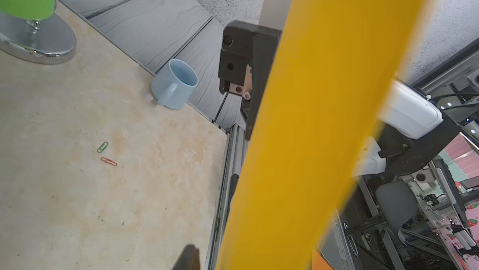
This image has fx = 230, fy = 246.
Prompt: I need to center on the orange paperclip at pixel (108, 161). Shift left or right? Tell me briefly.
Response: Left, I think.

Prompt: How much more forward travel do the fingers need to be level with the orange paperclip at pixel (108, 161)? Answer in a sentence.
Response: The orange paperclip at pixel (108, 161) is 10.8 in ahead.

